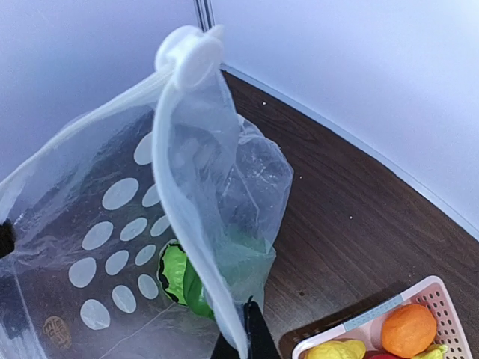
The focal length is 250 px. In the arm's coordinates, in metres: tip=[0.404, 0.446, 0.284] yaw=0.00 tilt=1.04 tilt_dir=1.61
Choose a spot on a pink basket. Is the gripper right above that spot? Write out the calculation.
Pink basket: at (429, 293)
Spot straight below the gripper: (262, 329)
Offset right in the image ~ 0.229 m
Offset up in the image ~ 0.009 m
Image right, in the arm's axes = (cos(yaw), sin(yaw)) = (cos(0.00), sin(0.00)) = (1.000, 0.000)
Image up, in the arm's axes = (-sin(yaw), cos(yaw)) = (0.000, 1.000)
Move = offset right * image right + offset up * image up = 0.229 * (1.000, 0.000) + 0.009 * (0.000, 1.000) = (0.229, 0.009) m
New position = tip + move = (0.404, 0.446) + (0.229, 0.009) = (0.633, 0.455) m
Distance to move = sqrt(0.229**2 + 0.009**2) = 0.229 m
Lined up (within 0.02 m)? 0.229 >= 0.02, so no
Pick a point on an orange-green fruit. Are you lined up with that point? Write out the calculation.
Orange-green fruit: at (408, 332)
Spot straight below the gripper: (262, 329)
Offset right in the image ~ 0.177 m
Offset up in the image ~ -0.033 m
Image right, in the arm's axes = (cos(yaw), sin(yaw)) = (cos(0.00), sin(0.00)) = (1.000, 0.000)
Image up, in the arm's axes = (-sin(yaw), cos(yaw)) = (0.000, 1.000)
Move = offset right * image right + offset up * image up = 0.177 * (1.000, 0.000) + (-0.033) * (0.000, 1.000) = (0.177, -0.033) m
New position = tip + move = (0.404, 0.446) + (0.177, -0.033) = (0.581, 0.413) m
Distance to move = sqrt(0.177**2 + (-0.033)**2) = 0.180 m
Lined up (within 0.02 m)? 0.180 >= 0.02, so no
